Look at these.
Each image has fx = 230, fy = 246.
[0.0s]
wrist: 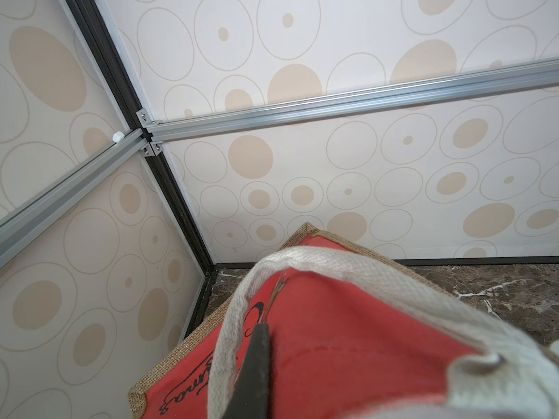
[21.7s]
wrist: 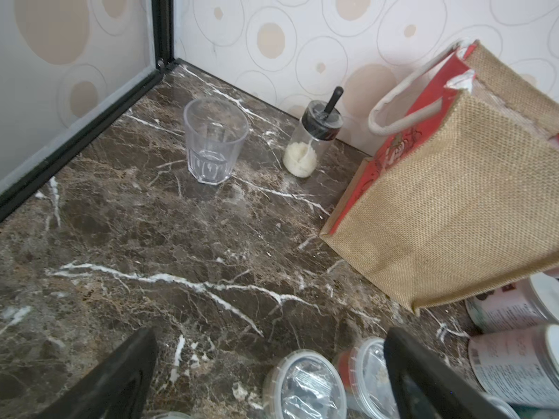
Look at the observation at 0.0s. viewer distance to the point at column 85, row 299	14.4 inches.
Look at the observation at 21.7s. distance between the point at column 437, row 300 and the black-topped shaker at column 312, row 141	10.8 inches.
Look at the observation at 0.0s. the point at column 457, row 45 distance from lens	15.4 inches.
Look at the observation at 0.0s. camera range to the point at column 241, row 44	16.1 inches.
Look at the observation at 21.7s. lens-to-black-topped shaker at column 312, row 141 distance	14.6 inches.
